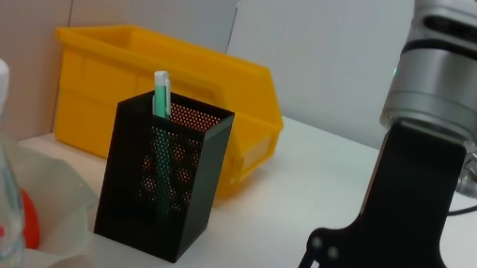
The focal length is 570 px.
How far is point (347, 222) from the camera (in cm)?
59.9
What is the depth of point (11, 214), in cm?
21.4
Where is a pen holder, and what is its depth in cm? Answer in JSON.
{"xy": [163, 162], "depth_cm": 42.4}
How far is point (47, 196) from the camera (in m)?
0.42
